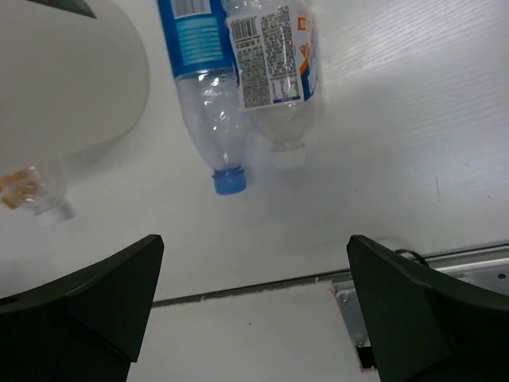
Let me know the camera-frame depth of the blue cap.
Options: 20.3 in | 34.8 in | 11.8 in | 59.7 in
11.8 in

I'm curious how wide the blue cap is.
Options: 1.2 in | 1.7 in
1.2 in

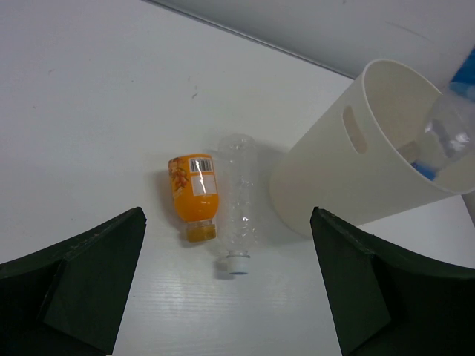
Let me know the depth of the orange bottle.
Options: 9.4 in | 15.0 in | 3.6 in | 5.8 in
15.0 in

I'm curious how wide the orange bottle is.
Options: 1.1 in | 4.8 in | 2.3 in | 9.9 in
2.3 in

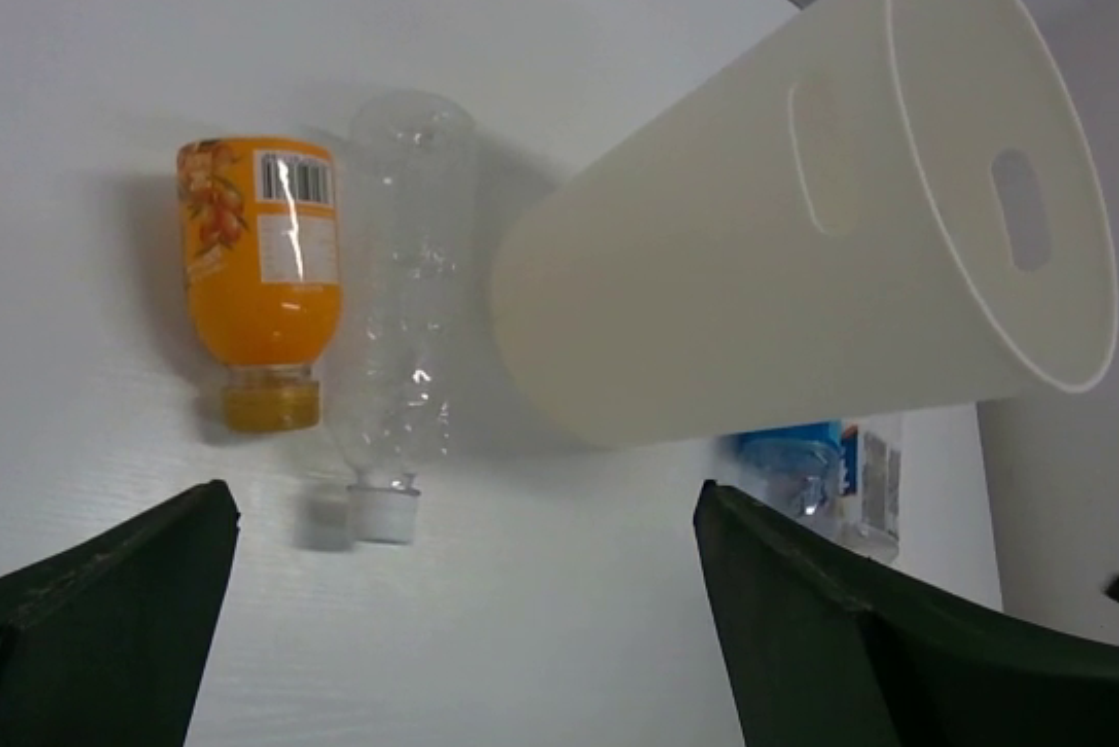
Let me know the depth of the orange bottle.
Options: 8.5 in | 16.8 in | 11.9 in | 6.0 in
11.9 in

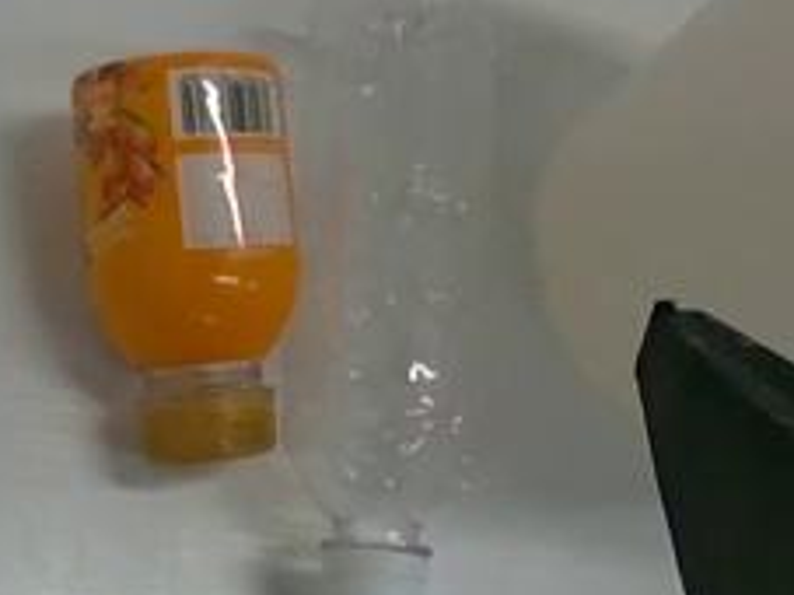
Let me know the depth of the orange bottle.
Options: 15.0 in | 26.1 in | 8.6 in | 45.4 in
15.0 in

